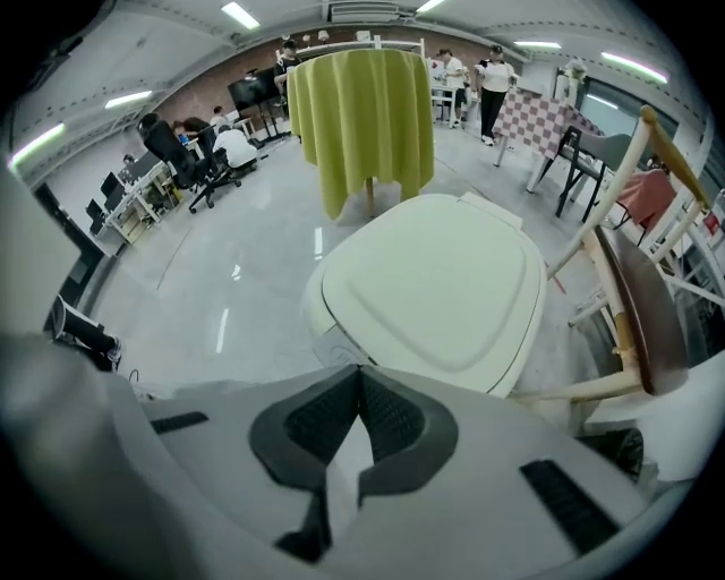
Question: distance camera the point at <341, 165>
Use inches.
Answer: 25.0 in

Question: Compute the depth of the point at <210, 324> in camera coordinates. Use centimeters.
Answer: 62.2 cm

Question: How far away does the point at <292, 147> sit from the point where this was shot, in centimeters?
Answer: 216.5 cm

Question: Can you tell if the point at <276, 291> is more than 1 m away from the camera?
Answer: nope

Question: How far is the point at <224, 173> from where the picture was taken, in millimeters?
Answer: 1692 mm

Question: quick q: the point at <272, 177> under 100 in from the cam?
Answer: yep

